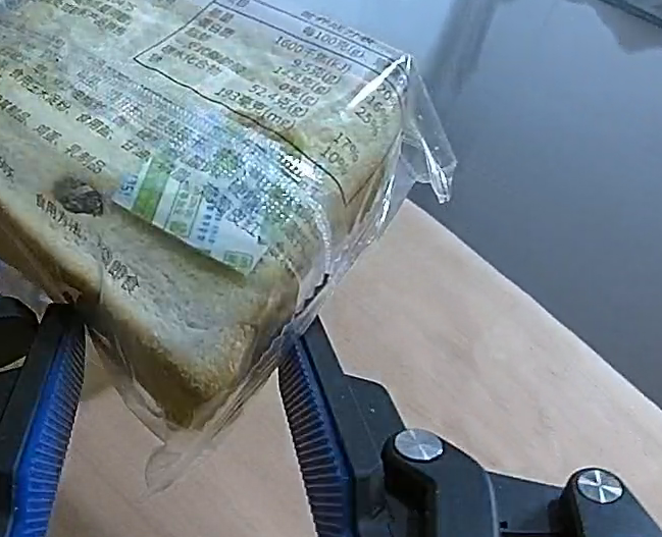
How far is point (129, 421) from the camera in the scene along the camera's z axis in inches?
9.80

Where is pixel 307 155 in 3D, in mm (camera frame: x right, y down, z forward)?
(-4, -18, 102)

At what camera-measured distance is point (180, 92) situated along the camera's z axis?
105 millimetres

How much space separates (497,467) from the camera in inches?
11.68

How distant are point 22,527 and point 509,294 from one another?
0.361 m

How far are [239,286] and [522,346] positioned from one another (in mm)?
304

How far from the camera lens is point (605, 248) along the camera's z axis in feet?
2.485

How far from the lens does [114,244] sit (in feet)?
0.304

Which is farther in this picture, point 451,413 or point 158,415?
point 451,413

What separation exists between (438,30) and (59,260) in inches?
28.33

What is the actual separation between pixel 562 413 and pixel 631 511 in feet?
0.930

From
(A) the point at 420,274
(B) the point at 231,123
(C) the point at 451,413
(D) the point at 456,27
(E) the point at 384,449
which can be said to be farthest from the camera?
(D) the point at 456,27

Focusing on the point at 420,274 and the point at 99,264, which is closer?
the point at 99,264

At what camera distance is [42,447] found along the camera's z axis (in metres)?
0.076

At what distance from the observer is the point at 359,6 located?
56.4 cm

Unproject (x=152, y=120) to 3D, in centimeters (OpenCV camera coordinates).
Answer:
(-3.0, -2.5, 10.2)

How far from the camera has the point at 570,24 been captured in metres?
0.681

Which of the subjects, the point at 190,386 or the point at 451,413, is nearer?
the point at 190,386

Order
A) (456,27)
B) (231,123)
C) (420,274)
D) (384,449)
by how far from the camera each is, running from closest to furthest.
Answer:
1. (384,449)
2. (231,123)
3. (420,274)
4. (456,27)

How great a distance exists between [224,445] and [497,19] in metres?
0.658

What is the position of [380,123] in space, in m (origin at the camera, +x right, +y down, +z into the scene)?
(0.009, -0.025, 0.111)

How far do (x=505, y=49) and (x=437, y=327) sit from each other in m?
0.519

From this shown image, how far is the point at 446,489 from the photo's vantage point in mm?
73
